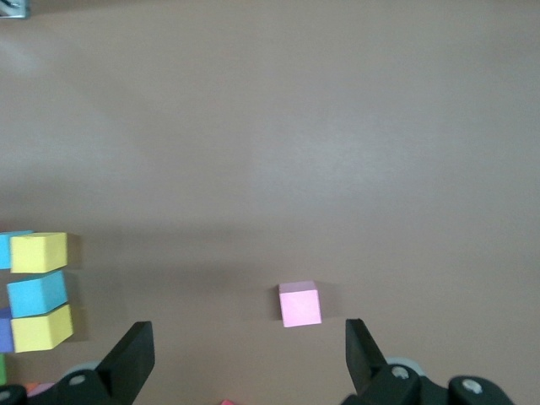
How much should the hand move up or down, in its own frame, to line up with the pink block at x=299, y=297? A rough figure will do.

down 14 cm

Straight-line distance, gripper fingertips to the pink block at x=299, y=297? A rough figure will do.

40 cm

